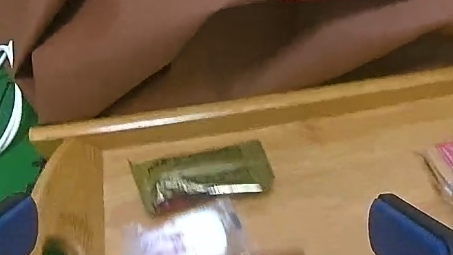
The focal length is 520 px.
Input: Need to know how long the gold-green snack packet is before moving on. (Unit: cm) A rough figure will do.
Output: 7 centimeters
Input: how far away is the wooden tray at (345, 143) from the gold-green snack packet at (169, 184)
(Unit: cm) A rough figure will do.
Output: 11 centimeters
